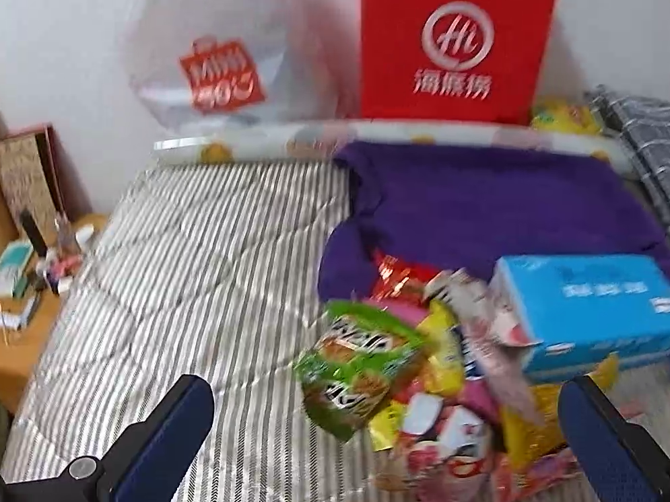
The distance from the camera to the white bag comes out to 15.2 inches.
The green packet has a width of 1.9 inches.
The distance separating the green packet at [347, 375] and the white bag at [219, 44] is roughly 15.1 inches.
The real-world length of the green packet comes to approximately 3.0 inches.
